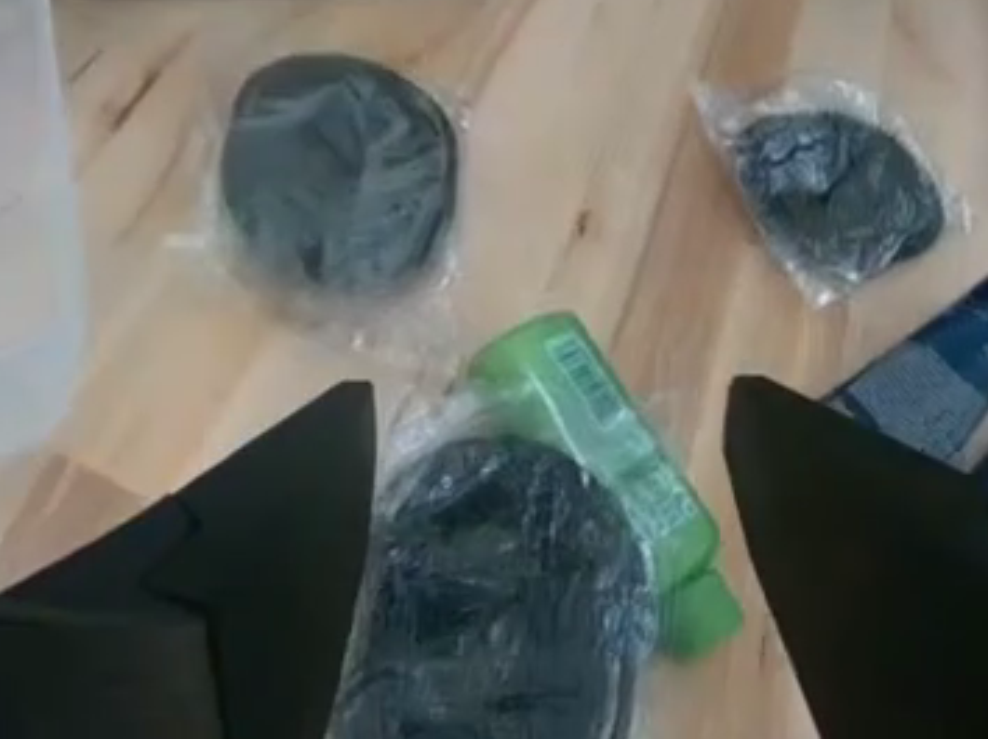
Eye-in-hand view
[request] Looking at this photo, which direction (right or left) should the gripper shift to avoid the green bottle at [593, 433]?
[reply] left
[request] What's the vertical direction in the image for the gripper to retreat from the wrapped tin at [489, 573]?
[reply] up
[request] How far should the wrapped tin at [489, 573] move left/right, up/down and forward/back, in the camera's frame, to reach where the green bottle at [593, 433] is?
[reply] 2.8 centimetres to the right / 2.9 centimetres up / 2.5 centimetres forward
